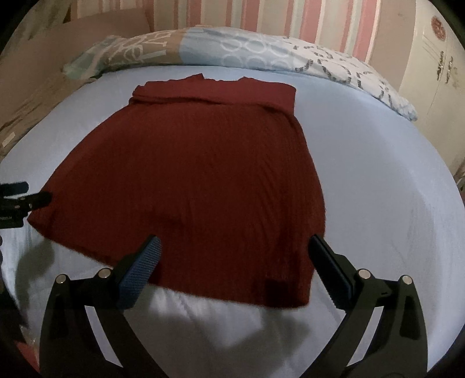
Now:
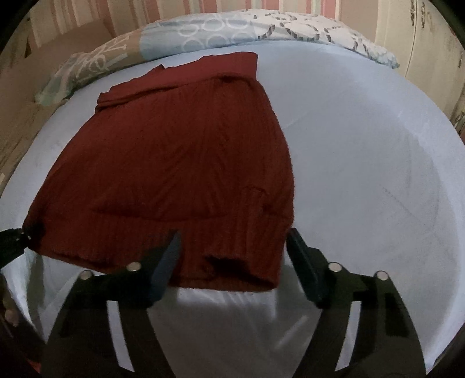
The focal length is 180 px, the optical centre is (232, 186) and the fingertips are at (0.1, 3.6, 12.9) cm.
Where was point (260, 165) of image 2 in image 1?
[300, 202]
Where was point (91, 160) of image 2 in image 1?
[125, 155]
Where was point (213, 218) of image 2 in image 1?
[260, 243]
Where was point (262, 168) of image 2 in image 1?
[302, 206]
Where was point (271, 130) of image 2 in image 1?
[308, 170]
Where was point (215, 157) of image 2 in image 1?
[261, 185]
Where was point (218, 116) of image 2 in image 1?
[262, 145]
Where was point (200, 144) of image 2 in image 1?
[246, 170]
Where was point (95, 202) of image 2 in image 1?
[128, 200]
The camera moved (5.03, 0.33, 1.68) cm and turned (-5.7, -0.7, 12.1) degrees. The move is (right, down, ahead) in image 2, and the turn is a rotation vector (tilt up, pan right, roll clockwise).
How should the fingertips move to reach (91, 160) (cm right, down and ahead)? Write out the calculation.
In image 1: (125, 155)
Lens distortion: too large to triangulate
Depth ≈ 20.8 cm
Right of the camera ≈ -21.3 cm
Down from the camera ≈ -3.8 cm
Offset = (right, down, depth) − fingertips = (-21.3, -3.8, 20.8) − (0.1, 3.6, 12.9) = (-21.4, -7.4, 7.9) cm
Would closing now pinch that exact spot? no
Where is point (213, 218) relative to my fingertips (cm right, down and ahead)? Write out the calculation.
In image 1: (260, 243)
Lens distortion: small
With the camera's turn undone = (260, 243) rotated by (5.7, 0.7, -12.1) degrees = (271, 217)
Parallax in x = 271 − 213 = 58 px
Pixels from centre = 271 − 232 = 39 px
Depth = (focal length × move right − pixels from centre × move ahead) / parallax = (180 × 5.03 − 39 × 1.68) / 58 = (905.4 − 65.52) / 58 = 839.88 / 58 = 14.5 cm
Right of the camera = (x − centre x) × depth / focal length = (213 − 232) × 14.5 / 180 = -1.5 cm
Down from the camera = (y − centre y) × depth / focal length = (218 − 186) × 14.5 / 180 = 2.6 cm
Offset = (right, down, depth) − fingertips = (-1.5, 2.6, 14.5) − (0.1, 3.6, 12.9) = (-1.6, -1.0, 1.6) cm
Would closing now pinch that exact spot? no
